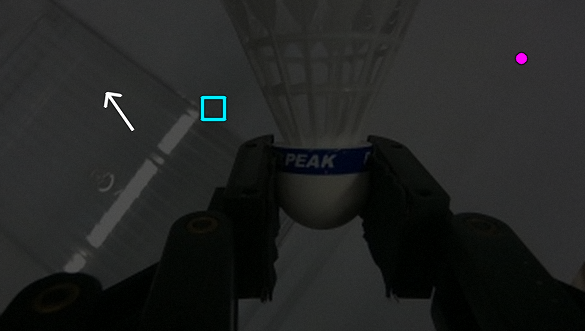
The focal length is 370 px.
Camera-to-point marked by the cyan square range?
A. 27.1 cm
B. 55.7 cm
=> A
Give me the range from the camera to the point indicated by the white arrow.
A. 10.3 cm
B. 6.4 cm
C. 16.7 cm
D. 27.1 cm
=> D
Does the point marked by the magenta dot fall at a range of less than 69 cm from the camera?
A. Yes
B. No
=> A
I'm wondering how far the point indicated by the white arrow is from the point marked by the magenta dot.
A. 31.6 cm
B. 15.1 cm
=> A
